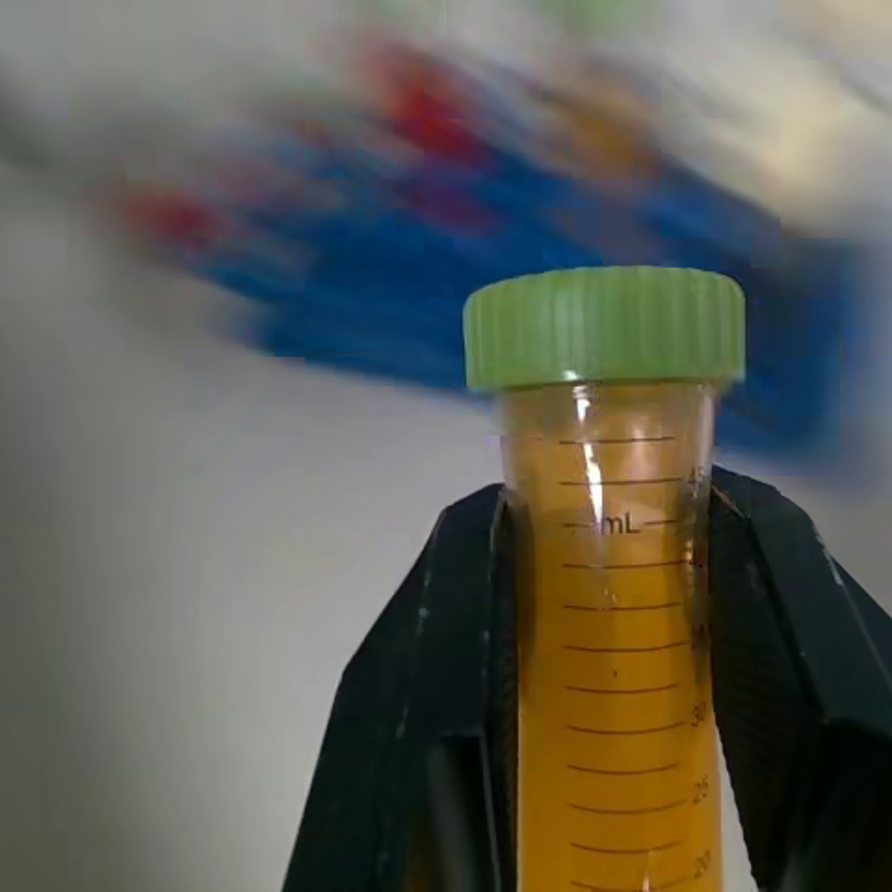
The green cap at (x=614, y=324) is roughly 12 millimeters across.
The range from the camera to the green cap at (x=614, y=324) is 81 millimeters.
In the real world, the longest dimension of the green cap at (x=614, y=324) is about 34 millimeters.
